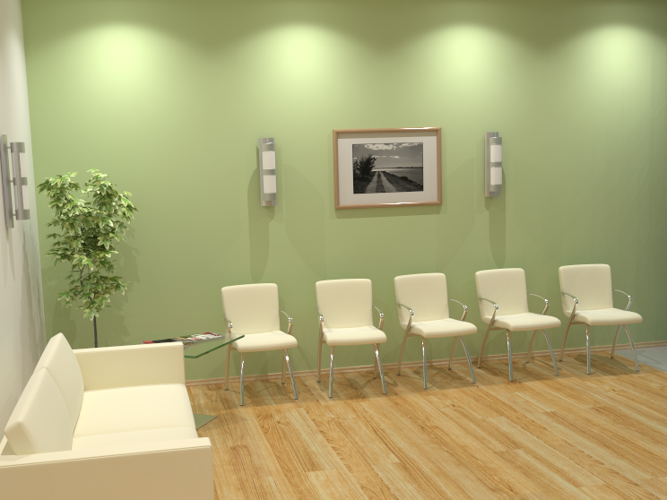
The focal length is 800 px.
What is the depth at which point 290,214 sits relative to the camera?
6940 mm

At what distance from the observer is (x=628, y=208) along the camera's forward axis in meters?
7.73

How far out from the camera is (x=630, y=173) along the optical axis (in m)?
7.70

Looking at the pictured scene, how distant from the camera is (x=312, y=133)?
6920 mm

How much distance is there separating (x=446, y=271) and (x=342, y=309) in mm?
1119

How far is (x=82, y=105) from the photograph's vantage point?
6433mm

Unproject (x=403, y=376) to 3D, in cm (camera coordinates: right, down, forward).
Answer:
(62, 112, 702)

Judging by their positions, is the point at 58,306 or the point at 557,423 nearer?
the point at 557,423

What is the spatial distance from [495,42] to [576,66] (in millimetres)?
834

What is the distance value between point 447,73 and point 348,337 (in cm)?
256

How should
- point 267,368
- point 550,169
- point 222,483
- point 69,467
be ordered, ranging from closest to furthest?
point 69,467 → point 222,483 → point 267,368 → point 550,169

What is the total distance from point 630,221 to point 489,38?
2229 mm

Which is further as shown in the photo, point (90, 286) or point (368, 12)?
point (368, 12)

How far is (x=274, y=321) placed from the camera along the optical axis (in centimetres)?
676

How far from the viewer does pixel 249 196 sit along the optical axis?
22.4ft

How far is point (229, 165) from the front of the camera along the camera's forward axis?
22.2ft

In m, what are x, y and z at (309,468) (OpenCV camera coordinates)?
(-0.15, 1.36, 4.91)

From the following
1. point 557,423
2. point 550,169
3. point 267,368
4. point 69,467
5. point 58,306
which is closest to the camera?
point 69,467

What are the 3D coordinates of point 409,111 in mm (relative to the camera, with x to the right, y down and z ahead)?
(668, -1226, 7114)

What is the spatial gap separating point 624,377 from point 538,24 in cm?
322

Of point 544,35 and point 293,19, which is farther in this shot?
point 544,35

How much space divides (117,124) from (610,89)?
14.8 feet

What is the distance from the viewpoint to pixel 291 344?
6.30 m
